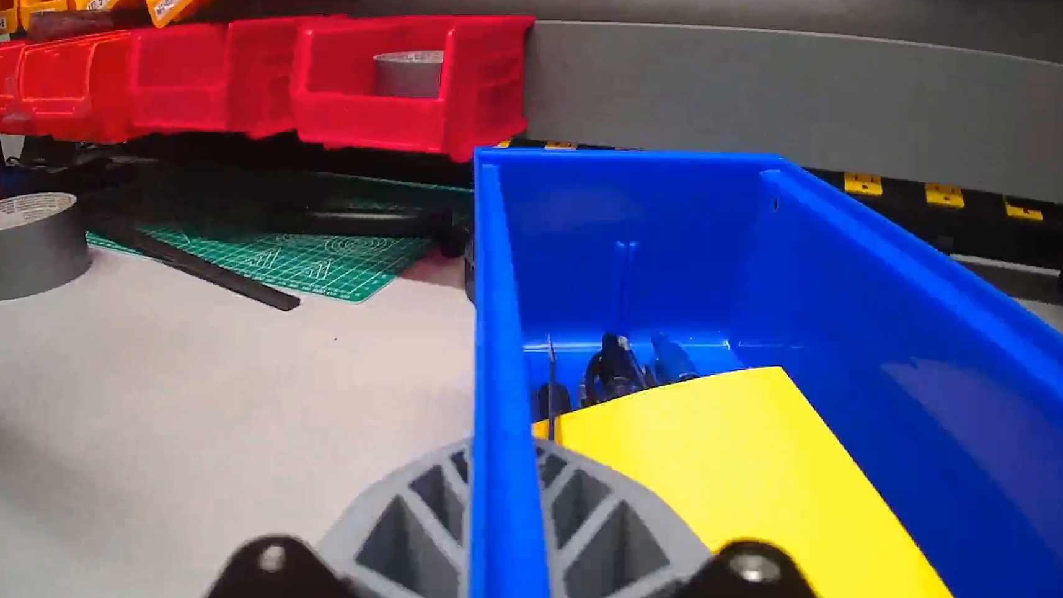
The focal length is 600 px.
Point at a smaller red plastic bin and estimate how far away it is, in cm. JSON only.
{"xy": [336, 99], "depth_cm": 33.3}
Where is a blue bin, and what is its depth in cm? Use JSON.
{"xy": [1031, 428], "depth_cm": 10.5}
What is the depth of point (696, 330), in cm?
22.5
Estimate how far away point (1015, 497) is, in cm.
10.7
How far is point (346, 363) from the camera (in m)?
0.302
